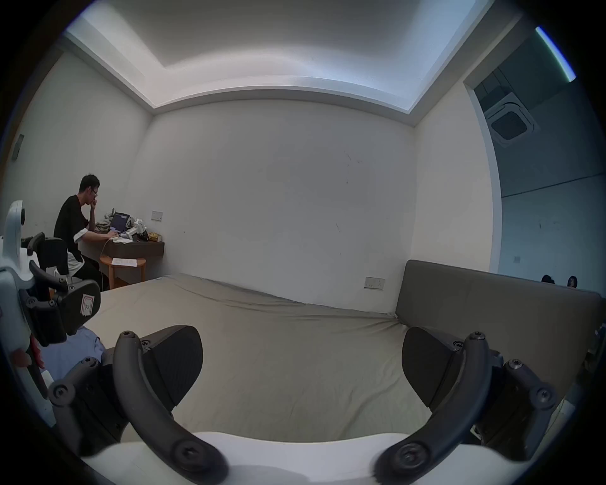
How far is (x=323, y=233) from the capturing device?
141.8 cm

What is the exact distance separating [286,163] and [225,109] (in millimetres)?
993

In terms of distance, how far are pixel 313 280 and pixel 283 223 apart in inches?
20.46

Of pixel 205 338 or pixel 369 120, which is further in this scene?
pixel 369 120

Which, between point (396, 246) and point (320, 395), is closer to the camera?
point (320, 395)

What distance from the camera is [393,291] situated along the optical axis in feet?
4.587

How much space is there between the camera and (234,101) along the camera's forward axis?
4.679 ft

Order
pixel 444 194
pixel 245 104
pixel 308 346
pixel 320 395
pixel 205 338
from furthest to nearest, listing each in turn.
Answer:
pixel 245 104, pixel 444 194, pixel 308 346, pixel 205 338, pixel 320 395

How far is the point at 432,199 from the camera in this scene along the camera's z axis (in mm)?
1146

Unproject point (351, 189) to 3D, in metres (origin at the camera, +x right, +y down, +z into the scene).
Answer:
(0.400, -0.445, 1.410)

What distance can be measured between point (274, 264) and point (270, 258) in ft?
0.203

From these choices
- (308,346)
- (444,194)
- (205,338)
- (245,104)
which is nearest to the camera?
(205,338)

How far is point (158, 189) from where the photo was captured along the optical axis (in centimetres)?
145.0

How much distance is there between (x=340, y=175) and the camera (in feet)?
4.631

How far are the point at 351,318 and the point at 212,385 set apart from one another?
1040 millimetres

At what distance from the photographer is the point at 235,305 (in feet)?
3.591

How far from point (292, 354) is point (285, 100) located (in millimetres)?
2050

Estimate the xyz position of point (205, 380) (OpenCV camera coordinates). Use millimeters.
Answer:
(-325, 458, 417)

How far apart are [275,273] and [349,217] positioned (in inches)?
29.83

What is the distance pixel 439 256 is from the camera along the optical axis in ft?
3.281

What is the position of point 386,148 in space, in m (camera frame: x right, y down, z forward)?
(0.772, -0.877, 1.397)

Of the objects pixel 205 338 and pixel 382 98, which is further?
pixel 382 98

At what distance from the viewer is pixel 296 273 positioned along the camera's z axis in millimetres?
1423
